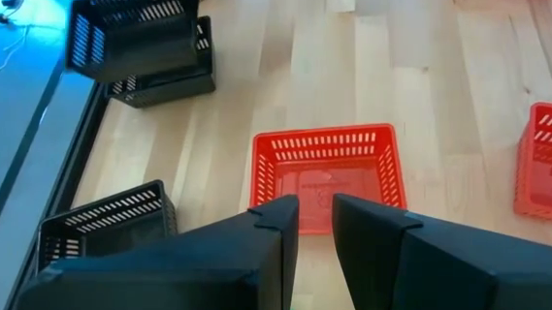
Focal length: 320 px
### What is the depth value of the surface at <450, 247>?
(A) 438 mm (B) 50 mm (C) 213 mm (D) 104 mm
(B) 50 mm

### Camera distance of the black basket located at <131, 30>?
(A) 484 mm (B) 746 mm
(A) 484 mm

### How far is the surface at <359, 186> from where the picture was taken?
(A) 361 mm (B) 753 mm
(A) 361 mm

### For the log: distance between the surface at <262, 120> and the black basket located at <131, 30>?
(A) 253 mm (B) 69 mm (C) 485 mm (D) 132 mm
(A) 253 mm

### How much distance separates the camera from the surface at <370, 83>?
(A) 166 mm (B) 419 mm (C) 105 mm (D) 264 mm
(B) 419 mm

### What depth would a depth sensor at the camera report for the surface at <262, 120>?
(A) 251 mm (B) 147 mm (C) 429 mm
(C) 429 mm

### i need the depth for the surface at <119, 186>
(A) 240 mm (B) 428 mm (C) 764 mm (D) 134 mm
(B) 428 mm

